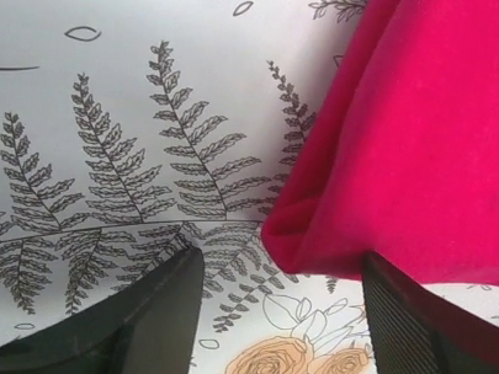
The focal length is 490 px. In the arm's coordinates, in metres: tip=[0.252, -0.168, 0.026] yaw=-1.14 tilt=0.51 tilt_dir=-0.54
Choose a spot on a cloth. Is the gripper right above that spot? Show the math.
Cloth: pixel (495, 142)
Where the gripper would land: (277, 259)
Offset right in the picture ≈ 0.069 m
Offset up in the picture ≈ 0.031 m
Picture right, in the arm's axes = (cos(yaw), sin(yaw)) = (cos(-1.14), sin(-1.14)) = (0.418, -0.909)
Picture up, in the arm's axes = (-sin(yaw), cos(yaw)) = (0.909, 0.418)
Move = offset right * picture right + offset up * picture up = 0.069 * (0.418, -0.909) + 0.031 * (0.909, 0.418) = (0.057, -0.050) m
Target = tip + move = (0.252, -0.168) + (0.057, -0.050) = (0.309, -0.218) m
Length of the move = sqrt(0.057^2 + (-0.050)^2) = 0.076 m
Lined up (within 0.02 m)? 0.076 >= 0.02, so no
